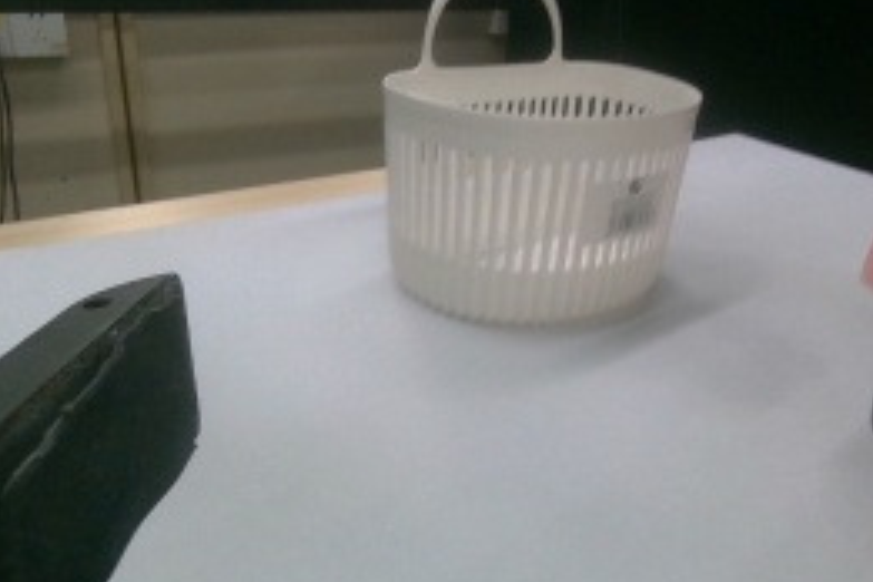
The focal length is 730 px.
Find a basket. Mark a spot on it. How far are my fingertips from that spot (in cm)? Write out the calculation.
Where the fingertips would meet: pixel (525, 302), depth ≈ 11.4 cm
Basket: pixel (536, 148), depth ≈ 29.4 cm
Ahead = object depth - fingertip depth = 29.4 - 11.4 = 18.0 cm
Right of the fingertips ≈ 2.0 cm
Down from the fingertips ≈ -5.0 cm
Straight-line distance = √(ahead² + right² + down²) = √(18.0² + 2.0² + (-5.0)²) = 18.8 cm
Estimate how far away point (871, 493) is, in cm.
24.8
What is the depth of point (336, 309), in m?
0.34
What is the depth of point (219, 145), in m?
1.53
